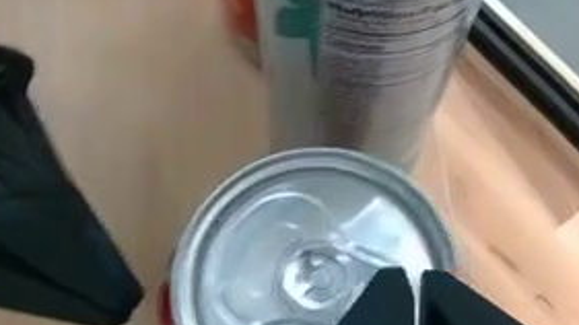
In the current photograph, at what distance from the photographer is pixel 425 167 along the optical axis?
25.7 cm

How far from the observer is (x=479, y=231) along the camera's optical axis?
1.327 feet

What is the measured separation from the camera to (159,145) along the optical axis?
0.273 metres

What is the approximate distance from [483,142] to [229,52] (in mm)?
209

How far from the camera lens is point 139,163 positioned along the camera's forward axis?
270mm

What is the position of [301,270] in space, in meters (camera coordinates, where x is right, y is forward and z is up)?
(0.003, 0.124, -0.020)

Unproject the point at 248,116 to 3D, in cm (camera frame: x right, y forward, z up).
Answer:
(-1.6, 27.7, 1.9)

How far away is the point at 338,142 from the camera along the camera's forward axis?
0.194 meters

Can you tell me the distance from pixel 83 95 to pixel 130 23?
3.8 cm

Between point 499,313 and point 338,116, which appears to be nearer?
point 499,313

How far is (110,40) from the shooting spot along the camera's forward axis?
29.3cm

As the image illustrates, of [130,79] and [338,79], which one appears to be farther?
[130,79]

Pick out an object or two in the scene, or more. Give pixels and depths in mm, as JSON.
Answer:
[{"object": "red can", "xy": [297, 289], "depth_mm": 122}]

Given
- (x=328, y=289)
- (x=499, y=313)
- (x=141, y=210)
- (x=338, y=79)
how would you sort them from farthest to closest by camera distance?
(x=141, y=210), (x=338, y=79), (x=328, y=289), (x=499, y=313)

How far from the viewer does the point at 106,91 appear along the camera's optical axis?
0.284 m

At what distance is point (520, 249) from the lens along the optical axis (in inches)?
15.68

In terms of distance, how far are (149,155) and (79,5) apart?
0.261 ft
